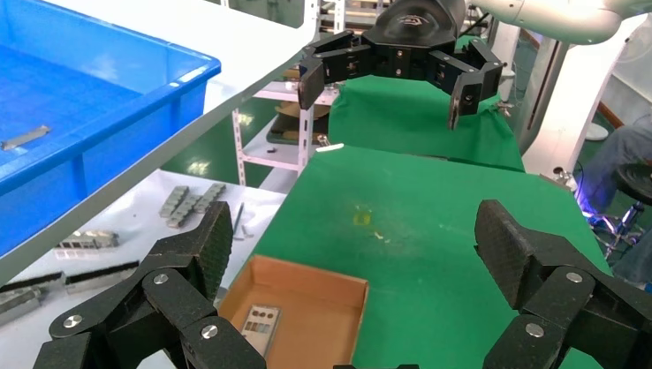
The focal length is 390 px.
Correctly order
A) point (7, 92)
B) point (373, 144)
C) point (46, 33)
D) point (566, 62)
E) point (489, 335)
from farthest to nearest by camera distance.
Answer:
point (566, 62), point (373, 144), point (489, 335), point (46, 33), point (7, 92)

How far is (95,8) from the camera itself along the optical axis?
0.683m

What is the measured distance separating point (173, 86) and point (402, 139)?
3.853ft

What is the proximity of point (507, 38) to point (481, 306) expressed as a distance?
321.7 cm

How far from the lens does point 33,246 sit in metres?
0.268

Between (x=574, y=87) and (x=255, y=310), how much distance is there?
71.22 inches

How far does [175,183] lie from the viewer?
3.380 ft

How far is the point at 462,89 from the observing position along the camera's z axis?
0.240m

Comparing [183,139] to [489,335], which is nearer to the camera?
[183,139]

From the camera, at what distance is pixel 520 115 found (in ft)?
6.478

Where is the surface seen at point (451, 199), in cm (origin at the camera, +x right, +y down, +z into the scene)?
(26.5, 3.3, 81.4)

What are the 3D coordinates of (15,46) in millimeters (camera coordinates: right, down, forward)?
(-397, -177, 488)

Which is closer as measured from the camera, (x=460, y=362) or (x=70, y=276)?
(x=460, y=362)

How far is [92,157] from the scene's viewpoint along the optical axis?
0.982 ft

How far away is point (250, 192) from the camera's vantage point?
1007 millimetres

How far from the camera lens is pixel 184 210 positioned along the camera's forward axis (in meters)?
0.905

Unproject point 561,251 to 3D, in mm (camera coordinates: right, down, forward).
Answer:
(74, 21, 120)

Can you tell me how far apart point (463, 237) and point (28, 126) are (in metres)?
0.666

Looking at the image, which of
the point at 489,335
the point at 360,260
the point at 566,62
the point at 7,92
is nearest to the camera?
the point at 7,92

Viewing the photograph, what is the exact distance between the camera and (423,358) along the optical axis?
0.511 meters

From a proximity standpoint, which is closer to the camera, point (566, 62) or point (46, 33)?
point (46, 33)

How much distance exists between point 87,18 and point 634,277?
2.029 metres

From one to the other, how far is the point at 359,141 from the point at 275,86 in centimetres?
47.2
